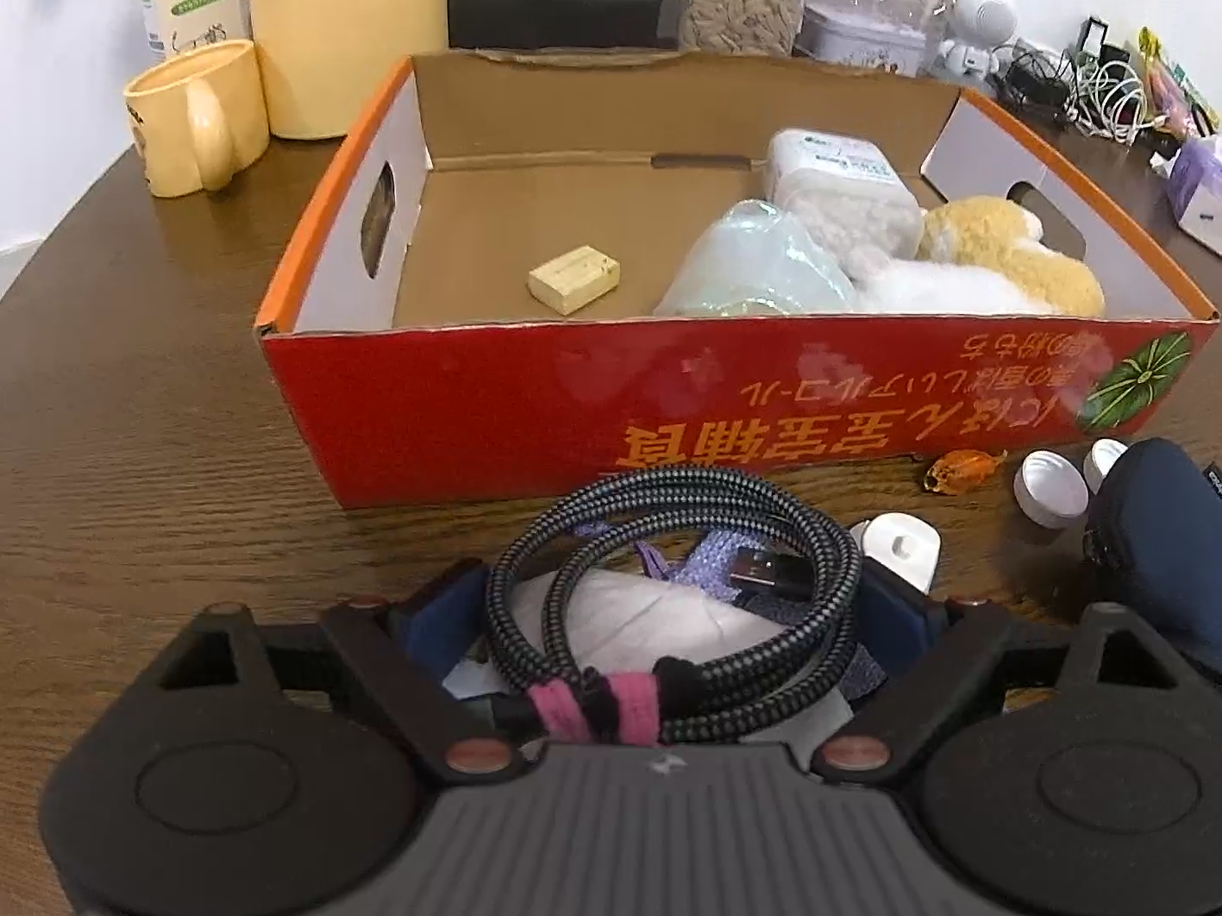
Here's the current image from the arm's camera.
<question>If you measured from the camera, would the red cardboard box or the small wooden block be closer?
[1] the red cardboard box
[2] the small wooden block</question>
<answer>[1]</answer>
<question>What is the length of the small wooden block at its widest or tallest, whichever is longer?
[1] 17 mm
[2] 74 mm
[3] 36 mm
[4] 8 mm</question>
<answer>[3]</answer>
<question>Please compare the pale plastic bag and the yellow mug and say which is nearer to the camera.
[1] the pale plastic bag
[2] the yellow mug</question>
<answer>[1]</answer>
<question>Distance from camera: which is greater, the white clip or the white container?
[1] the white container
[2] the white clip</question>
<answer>[1]</answer>
